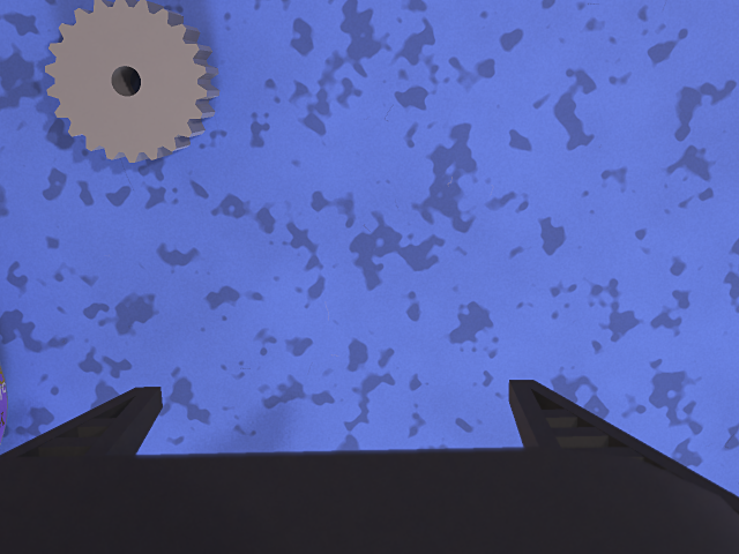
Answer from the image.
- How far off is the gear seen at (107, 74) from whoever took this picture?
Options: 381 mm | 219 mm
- 219 mm
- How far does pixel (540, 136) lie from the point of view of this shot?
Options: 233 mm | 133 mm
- 233 mm
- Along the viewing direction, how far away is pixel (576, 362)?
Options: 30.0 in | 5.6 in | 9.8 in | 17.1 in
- 9.8 in
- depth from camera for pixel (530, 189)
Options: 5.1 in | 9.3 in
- 9.3 in
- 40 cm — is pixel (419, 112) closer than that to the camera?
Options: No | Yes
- Yes
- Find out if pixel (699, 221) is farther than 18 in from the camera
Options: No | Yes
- No
